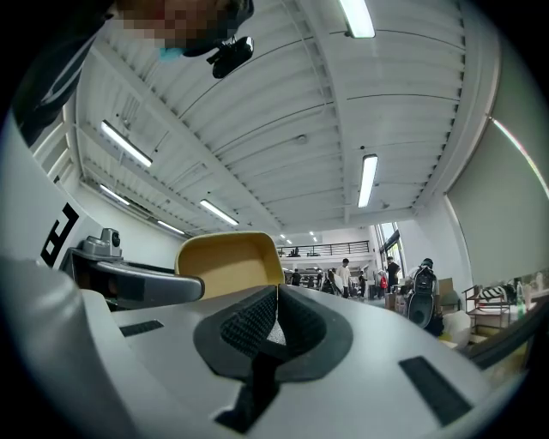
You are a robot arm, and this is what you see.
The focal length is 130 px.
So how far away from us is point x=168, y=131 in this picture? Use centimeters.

Around 155.4 cm.

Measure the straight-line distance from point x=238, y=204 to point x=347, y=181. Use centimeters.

Around 270.3 cm.

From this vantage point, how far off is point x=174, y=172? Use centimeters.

Around 243.4 cm.

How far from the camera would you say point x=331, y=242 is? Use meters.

Around 4.089 m.

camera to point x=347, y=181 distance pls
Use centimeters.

Around 220.8 cm.

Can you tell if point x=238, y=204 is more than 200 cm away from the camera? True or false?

True.

